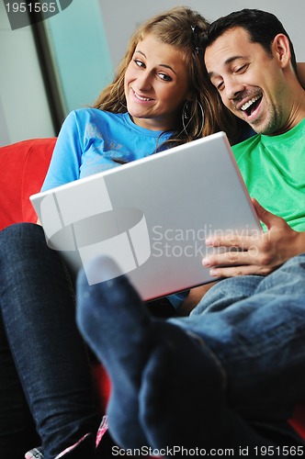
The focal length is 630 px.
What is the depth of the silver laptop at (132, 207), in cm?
106.3
